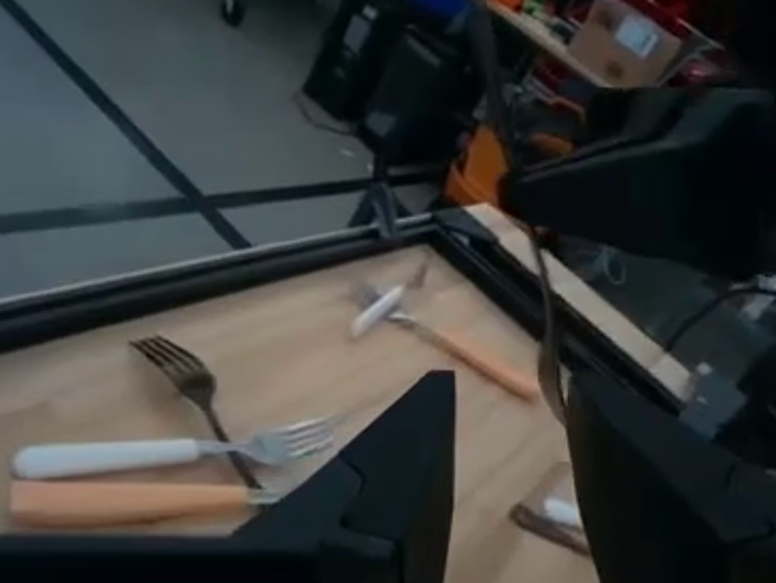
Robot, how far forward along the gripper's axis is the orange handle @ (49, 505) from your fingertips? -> 16.7 cm
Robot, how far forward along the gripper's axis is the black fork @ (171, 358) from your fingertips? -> 28.5 cm
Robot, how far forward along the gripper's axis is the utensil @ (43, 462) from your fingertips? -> 19.0 cm
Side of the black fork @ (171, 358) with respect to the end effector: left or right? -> left
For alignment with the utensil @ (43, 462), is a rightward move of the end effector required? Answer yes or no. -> no
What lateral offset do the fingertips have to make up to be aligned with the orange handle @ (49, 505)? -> 20.0 cm left
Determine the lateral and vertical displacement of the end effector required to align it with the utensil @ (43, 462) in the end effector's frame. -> 21.4 cm left / 13.9 cm down
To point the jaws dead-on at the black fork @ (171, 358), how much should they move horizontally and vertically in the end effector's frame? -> 18.7 cm left / 12.9 cm down
